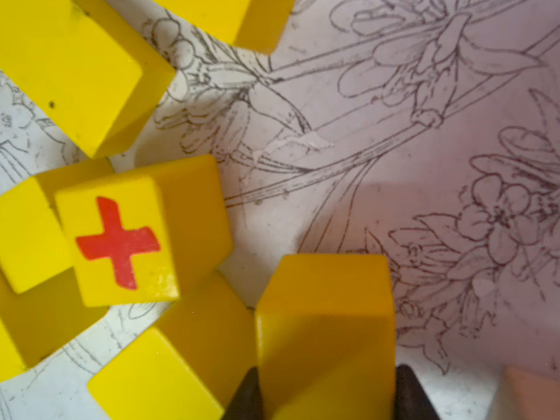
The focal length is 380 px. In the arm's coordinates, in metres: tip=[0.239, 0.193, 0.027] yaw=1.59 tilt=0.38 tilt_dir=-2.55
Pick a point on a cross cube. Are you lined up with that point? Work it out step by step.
Cross cube: at (121, 245)
Going straight down, the gripper lands at: (329, 390)
Error right in the picture ≈ -0.048 m
Error up in the picture ≈ 0.035 m
Picture right, in the arm's axes = (cos(yaw), sin(yaw)) = (cos(1.59), sin(1.59)) = (-0.019, 1.000)
Picture up, in the arm's axes = (-sin(yaw), cos(yaw)) = (-1.000, -0.019)
Move = error right × picture right + error up × picture up = -0.048 × (-0.019, 1.000) + 0.035 × (-1.000, -0.019) = (-0.034, -0.049) m
Goal = tip + move = (0.239, 0.193) + (-0.034, -0.049) = (0.205, 0.144) m
Distance to move = √((-0.034)² + (-0.049)²) = 0.060 m
Lined up (within 0.02 m)? 0.060 ≥ 0.02, so no
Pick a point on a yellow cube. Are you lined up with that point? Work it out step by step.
Yellow cube: at (323, 311)
Going straight down, the gripper lands at: (329, 390)
Error right in the picture ≈ 0.000 m
Error up in the picture ≈ 0.025 m
Picture right, in the arm's axes = (cos(yaw), sin(yaw)) = (cos(1.59), sin(1.59)) = (-0.019, 1.000)
Picture up, in the arm's axes = (-sin(yaw), cos(yaw)) = (-1.000, -0.019)
Move = error right × picture right + error up × picture up = 0.000 × (-0.019, 1.000) + 0.025 × (-1.000, -0.019) = (-0.025, 0.000) m
Goal = tip + move = (0.239, 0.193) + (-0.025, 0.000) = (0.214, 0.193) m
Distance to move = √((-0.025)² + 0.000²) = 0.025 m
Lined up (within 0.02 m)? 0.025 ≥ 0.02, so no
